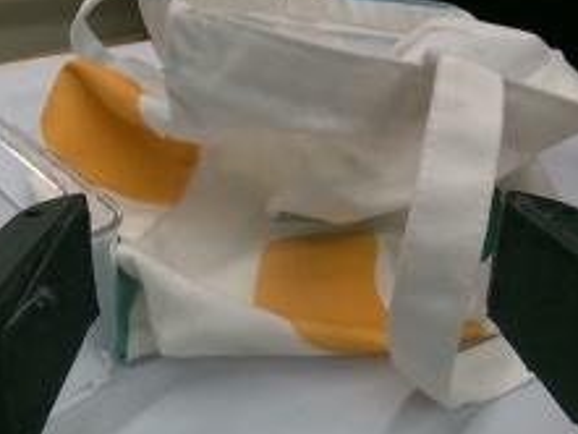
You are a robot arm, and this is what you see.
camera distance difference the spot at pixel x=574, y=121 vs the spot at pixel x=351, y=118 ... 1.6 inches.
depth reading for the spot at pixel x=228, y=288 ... 9.8 inches.
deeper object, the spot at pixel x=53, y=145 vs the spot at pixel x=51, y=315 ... The spot at pixel x=53, y=145.
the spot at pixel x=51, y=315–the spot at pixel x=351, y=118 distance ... 6.4 inches.
